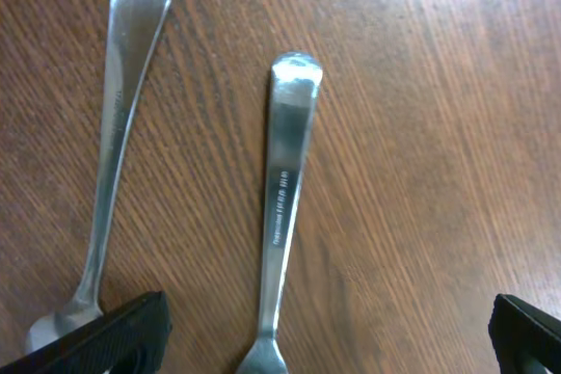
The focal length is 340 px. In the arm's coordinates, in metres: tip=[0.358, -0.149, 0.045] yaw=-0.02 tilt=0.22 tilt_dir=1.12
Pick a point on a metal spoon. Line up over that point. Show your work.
Metal spoon: pixel (136, 15)
Spot straight below the gripper: (314, 236)
Gap right in the picture ≈ -0.066 m
Gap up in the picture ≈ 0.090 m
Picture right, in the arm's axes = (cos(yaw), sin(yaw)) = (cos(-0.02), sin(-0.02)) = (1.000, -0.020)
Picture up, in the arm's axes = (-sin(yaw), cos(yaw)) = (0.020, 1.000)
Move = gap right × picture right + gap up × picture up = -0.066 × (1.000, -0.020) + 0.090 × (0.020, 1.000) = (-0.064, 0.091) m
Goal = tip + move = (0.358, -0.149) + (-0.064, 0.091) = (0.294, -0.058) m
Length of the move = √((-0.064)² + 0.091²) = 0.111 m
Lined up before moving (within 0.02 m)? 0.111 ≥ 0.02, so no
